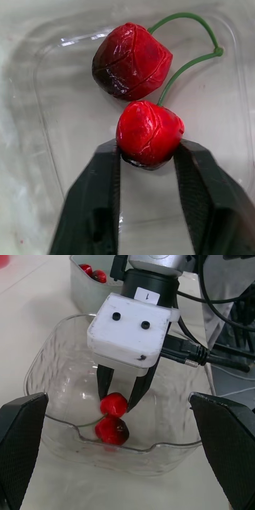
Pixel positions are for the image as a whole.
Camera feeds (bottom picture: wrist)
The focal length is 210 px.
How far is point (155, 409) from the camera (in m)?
0.252
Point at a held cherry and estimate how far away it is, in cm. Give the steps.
Pixel: (114, 403)
Opposite edges: (101, 401), (127, 407)
Apparent size = √((127 − 101)² + (407 − 401)²) = 27 px
True size ≈ 2.8 cm
Distance = focal length × true size ÷ apparent size = 210 × 2.8 ÷ 27 = 21.8 cm
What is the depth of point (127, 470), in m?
0.198
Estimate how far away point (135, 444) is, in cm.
21.8
